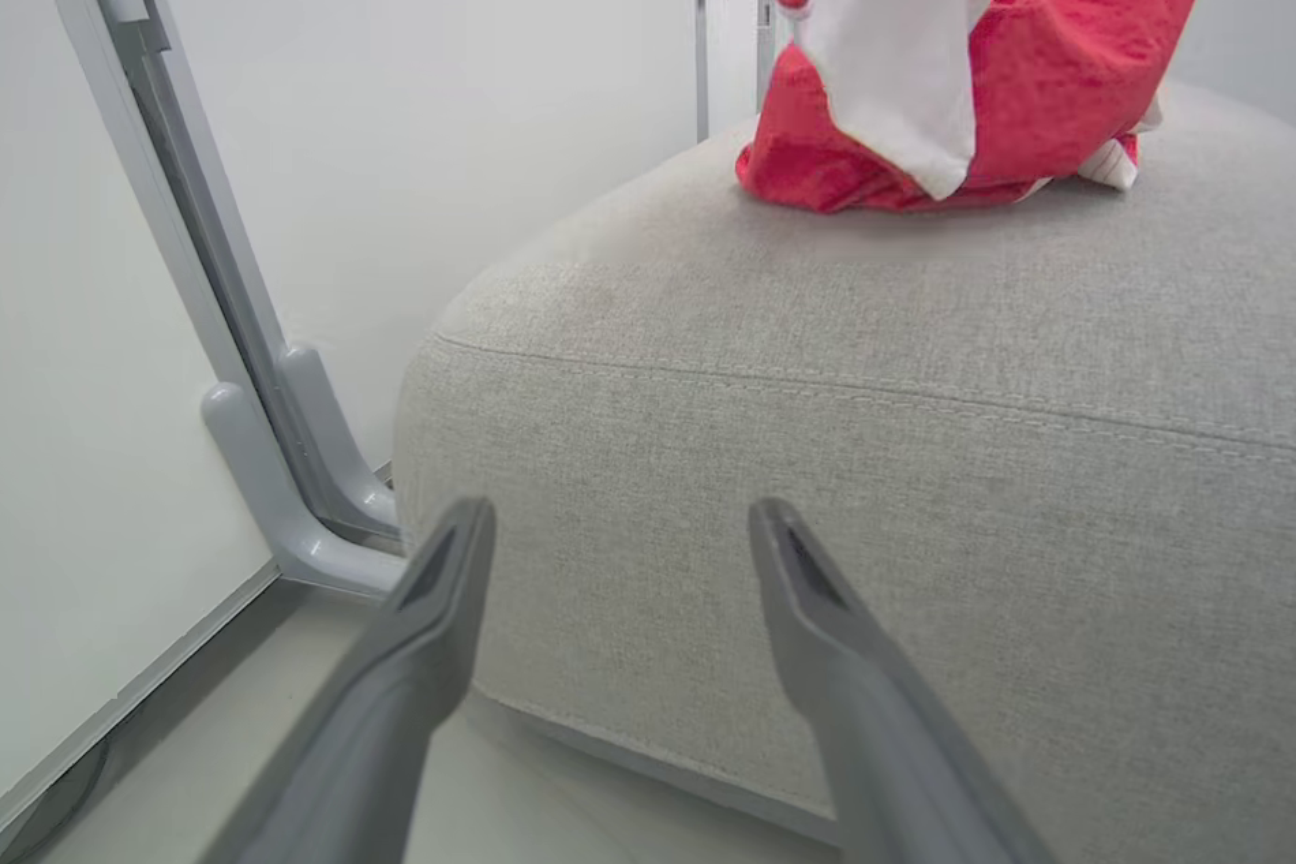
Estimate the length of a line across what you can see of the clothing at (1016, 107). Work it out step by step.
Actual size ≈ 16.6 cm
Edges: (761, 107), (1158, 107)
Size in the image = 1158 - 761 = 397 px
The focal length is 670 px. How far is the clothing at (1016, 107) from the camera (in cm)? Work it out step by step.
Depth = focal length · actual size / size in the image = 670 · 16.6 / 397 = 28.0 cm
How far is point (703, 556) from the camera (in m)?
0.27
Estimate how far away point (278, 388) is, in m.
0.58
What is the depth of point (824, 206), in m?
0.32
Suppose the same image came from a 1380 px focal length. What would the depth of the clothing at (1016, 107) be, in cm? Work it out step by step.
Depth = focal length · actual size / size in the image = 1380 · 16.6 / 397 = 57.7 cm
